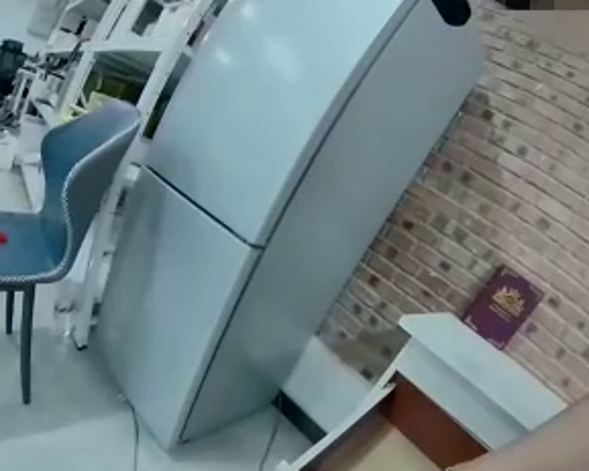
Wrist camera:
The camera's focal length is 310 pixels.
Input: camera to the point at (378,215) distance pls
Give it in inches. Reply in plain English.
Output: The estimated depth of the point at (378,215) from the camera is 37.4 in.
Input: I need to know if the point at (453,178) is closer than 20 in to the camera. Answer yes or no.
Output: no
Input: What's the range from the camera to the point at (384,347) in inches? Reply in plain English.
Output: As far as I can tell, the point at (384,347) is 39.0 in from the camera.
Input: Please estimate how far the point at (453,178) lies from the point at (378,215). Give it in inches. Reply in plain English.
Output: Measured point to point, the point at (453,178) and the point at (378,215) are 11.7 in apart.
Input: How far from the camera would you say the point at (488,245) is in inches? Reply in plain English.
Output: The camera's distance to the point at (488,245) comes out to 34.3 in.
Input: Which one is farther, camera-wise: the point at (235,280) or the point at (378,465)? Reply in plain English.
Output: Checking the point at (235,280) against the point at (378,465), the farther from the camera turns out to be the point at (235,280).
